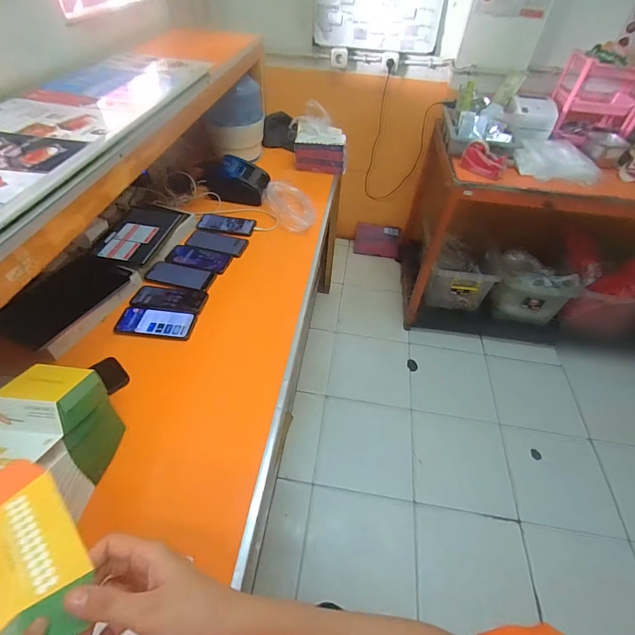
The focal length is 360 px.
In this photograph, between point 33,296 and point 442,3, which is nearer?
point 33,296

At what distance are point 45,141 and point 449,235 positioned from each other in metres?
1.56

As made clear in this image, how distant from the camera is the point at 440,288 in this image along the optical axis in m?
1.88

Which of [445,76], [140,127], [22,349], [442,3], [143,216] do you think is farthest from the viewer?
[445,76]

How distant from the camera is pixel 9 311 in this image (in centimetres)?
84.2

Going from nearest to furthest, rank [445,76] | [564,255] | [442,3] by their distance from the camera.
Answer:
[442,3], [445,76], [564,255]

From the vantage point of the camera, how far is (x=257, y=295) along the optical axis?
938 mm

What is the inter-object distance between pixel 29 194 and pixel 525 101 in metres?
1.71

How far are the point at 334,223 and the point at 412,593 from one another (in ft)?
5.13

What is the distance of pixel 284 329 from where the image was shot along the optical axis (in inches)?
36.10

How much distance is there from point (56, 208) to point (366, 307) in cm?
172.5

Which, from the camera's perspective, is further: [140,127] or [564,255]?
[564,255]

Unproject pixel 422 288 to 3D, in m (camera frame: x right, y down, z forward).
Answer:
(0.574, -0.160, 1.968)

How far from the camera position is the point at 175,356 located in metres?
0.81

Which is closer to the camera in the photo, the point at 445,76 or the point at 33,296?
the point at 33,296

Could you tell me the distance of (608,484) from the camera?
1587 millimetres

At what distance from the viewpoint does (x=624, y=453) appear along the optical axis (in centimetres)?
164.6

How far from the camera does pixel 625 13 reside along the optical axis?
4.594 feet

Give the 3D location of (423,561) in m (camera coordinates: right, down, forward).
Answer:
(0.384, 0.881, 1.305)

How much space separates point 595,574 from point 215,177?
2273 millimetres

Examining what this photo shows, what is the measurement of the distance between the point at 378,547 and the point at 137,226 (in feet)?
4.48

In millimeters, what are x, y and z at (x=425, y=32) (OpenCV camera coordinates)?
(472, -1243, 1576)

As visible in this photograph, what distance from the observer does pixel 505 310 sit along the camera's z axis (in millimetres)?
1942
